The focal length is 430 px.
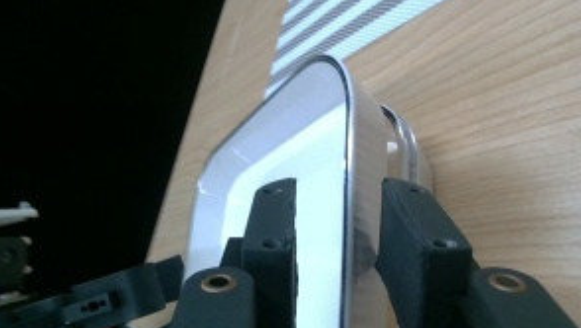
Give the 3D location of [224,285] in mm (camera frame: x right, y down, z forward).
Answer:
(-10, 19, 67)

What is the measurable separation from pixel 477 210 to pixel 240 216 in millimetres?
130

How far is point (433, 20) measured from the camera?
0.19 meters

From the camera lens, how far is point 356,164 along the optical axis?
99mm

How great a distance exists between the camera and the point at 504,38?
0.15m

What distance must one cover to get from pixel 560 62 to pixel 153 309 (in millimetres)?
186

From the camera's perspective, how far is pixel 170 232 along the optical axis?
0.39 meters

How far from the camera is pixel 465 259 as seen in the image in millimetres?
67

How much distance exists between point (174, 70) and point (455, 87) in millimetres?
727

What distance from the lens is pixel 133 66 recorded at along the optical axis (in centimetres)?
76.7

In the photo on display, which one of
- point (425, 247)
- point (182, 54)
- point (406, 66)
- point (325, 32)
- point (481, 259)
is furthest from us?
point (182, 54)

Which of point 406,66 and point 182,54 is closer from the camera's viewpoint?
point 406,66

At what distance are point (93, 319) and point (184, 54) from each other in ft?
2.30

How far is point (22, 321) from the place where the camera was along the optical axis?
18.8 cm

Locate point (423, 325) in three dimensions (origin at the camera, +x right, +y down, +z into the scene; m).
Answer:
(0.022, 0.027, 0.069)

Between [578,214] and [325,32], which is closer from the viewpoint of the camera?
[578,214]

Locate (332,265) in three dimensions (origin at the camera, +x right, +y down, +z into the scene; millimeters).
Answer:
(16, 39, 164)

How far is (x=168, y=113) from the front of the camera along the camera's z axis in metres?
0.80

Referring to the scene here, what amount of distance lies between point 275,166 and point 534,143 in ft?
0.41

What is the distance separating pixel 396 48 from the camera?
0.661 feet

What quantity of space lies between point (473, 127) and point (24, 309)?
0.20 metres

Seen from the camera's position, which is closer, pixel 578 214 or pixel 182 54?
pixel 578 214

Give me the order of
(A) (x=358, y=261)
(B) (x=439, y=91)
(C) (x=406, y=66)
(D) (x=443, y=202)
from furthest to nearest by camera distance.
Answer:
(C) (x=406, y=66) > (B) (x=439, y=91) > (D) (x=443, y=202) > (A) (x=358, y=261)
